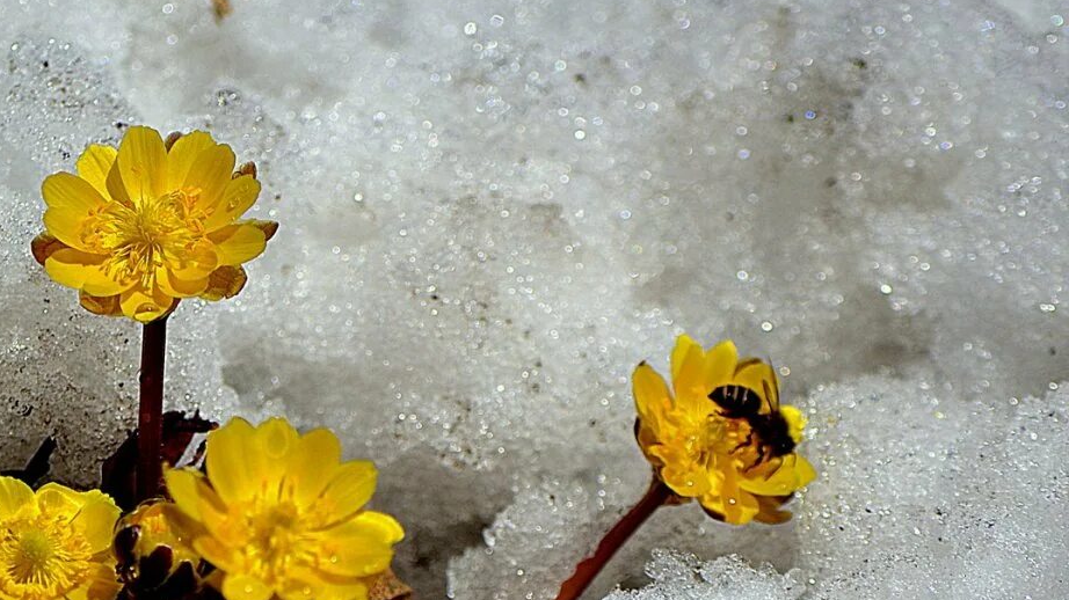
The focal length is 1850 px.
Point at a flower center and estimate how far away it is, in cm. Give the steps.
Location: (148, 235)
Endpoints: (88, 247), (202, 225)
Size in the image = √((202 - 88)² + (247 - 225)²) = 116 px
True size ≈ 1.5 cm
Depth = focal length × true size / size in the image = 1850 × 1.5 / 116 = 23.9 cm
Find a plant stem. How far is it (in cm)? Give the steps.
Location: (150, 408)
Endpoints: (144, 500), (153, 321)
Size in the image = √((153 - 144)² + (500 - 321)²) = 179 px
True size ≈ 2.5 cm
Depth = focal length × true size / size in the image = 1850 × 2.5 / 179 = 25.8 cm
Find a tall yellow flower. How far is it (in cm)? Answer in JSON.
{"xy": [283, 524], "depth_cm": 22.7}
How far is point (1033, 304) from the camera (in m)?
0.327
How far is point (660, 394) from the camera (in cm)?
26.8
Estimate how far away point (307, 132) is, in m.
0.329
